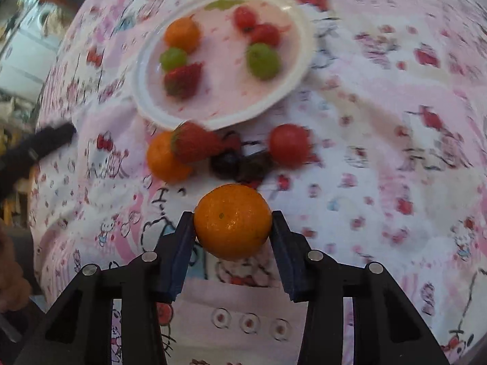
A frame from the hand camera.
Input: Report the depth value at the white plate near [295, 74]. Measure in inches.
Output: Depth: 6.0 inches.
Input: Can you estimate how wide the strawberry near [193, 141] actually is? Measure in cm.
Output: Around 3.3 centimeters across.
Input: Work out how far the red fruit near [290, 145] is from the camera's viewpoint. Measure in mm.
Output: Close to 141 millimeters.
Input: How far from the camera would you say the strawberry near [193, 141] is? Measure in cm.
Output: Looks like 14.1 centimeters.
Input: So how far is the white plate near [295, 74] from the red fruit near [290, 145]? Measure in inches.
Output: About 2.4 inches apart.
